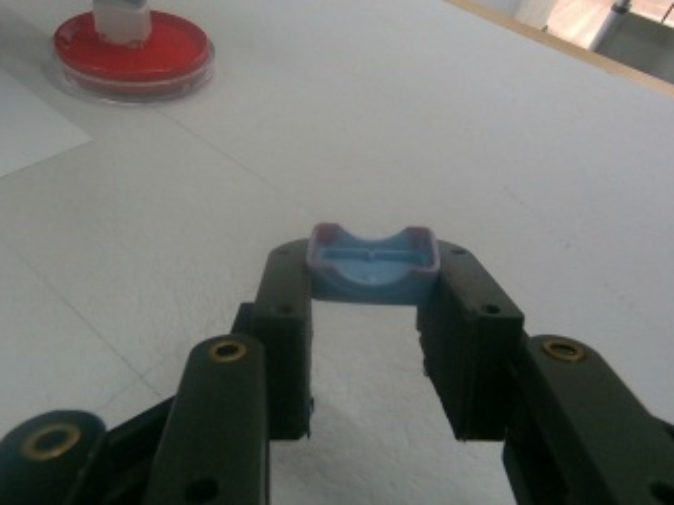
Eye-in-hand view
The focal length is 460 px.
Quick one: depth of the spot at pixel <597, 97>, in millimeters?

It's about 318 mm away.

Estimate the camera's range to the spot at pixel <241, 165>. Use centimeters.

About 20.4 cm from the camera.

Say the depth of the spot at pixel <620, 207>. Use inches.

The camera is 9.3 in from the spot at pixel <620, 207>.

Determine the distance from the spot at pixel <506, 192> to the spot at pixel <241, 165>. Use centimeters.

I get 12.8 cm.

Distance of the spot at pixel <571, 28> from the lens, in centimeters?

The camera is 225.0 cm from the spot at pixel <571, 28>.

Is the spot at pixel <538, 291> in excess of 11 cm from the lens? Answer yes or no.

Yes

